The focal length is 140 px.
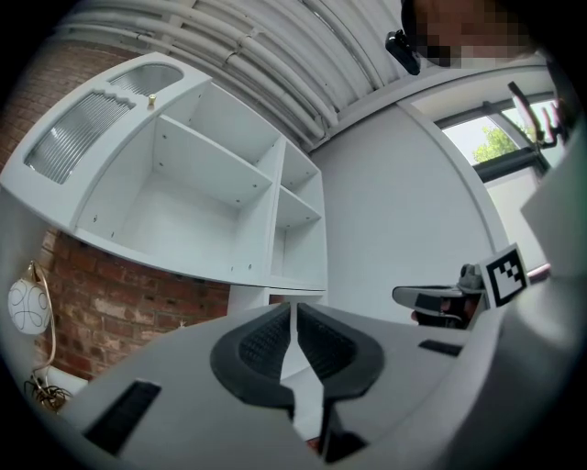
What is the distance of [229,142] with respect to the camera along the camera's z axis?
572 mm

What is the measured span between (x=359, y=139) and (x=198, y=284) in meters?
1.571

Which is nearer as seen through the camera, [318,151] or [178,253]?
[178,253]

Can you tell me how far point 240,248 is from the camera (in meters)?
0.453

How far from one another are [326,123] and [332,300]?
1.595 metres

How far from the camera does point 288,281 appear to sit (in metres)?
0.382

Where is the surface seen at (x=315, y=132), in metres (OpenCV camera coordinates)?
(0.204, -0.906, 1.050)

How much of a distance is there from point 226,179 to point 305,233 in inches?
16.24

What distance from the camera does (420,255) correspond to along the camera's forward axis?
571mm

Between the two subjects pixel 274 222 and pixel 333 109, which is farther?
pixel 333 109

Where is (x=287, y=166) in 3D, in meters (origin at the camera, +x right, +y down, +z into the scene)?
(-0.029, -0.378, 0.716)

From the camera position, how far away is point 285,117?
96.5cm

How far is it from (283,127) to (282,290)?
56.68 inches

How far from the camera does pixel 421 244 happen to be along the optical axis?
582 mm

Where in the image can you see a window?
(495, 142)

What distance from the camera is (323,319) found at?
0.076m

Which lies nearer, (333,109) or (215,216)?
(215,216)

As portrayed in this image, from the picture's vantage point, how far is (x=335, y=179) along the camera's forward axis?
112.0 cm
